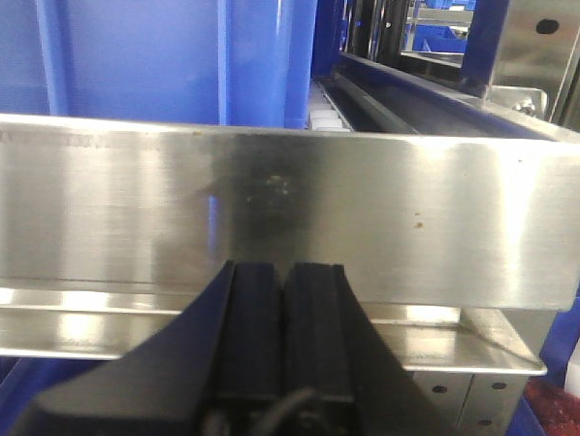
> At which pixel can you see a shiny steel lip, and how far away, in centimetres?
<266, 215>, 19.6 cm
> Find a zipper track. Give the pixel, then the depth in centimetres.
I don't see the zipper track anywhere in the frame.
> How far is the spot at pixel <311, 256> from me, looking through this camera? Tell me briefly.
That's 19.1 cm.
